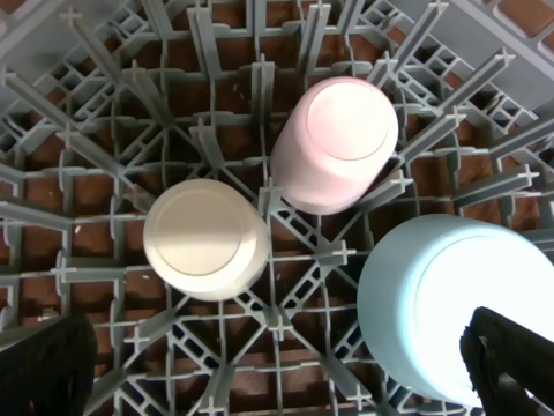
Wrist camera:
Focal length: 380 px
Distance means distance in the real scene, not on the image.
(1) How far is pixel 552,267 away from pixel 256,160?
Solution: About 200 mm, straight-line.
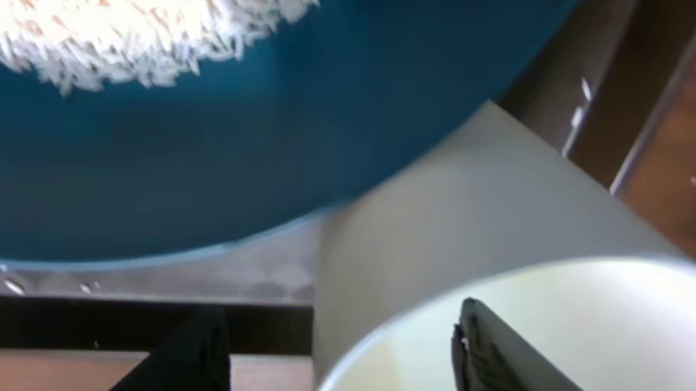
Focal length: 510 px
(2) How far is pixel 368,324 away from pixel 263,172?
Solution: About 48 mm, straight-line.
